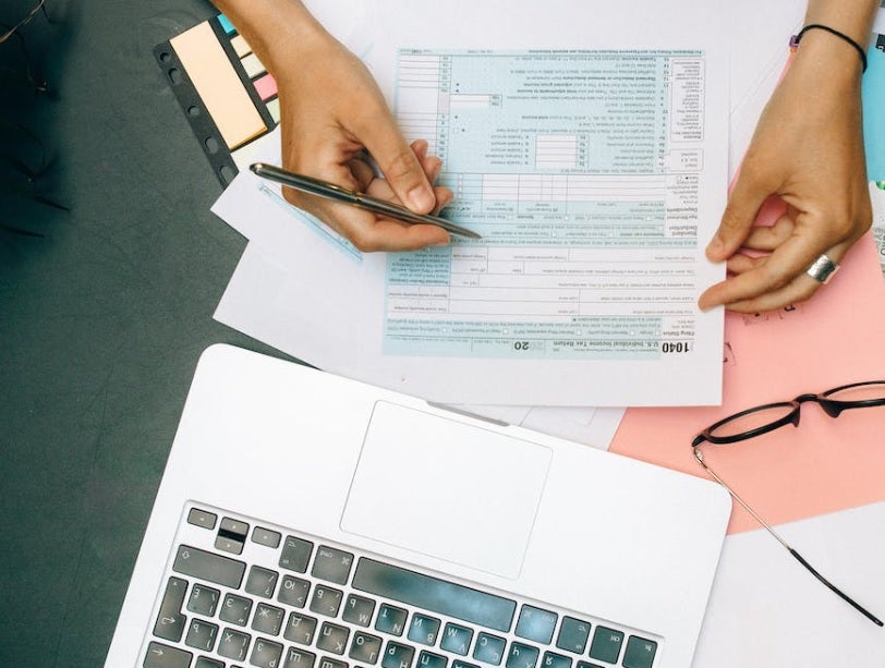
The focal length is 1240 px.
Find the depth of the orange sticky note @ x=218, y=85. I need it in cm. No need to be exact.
76
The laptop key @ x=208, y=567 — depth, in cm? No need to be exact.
72
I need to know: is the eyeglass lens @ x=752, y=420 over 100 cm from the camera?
no
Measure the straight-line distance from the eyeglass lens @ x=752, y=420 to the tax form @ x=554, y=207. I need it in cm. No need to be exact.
17
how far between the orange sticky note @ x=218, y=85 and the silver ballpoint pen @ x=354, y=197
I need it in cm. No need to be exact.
14
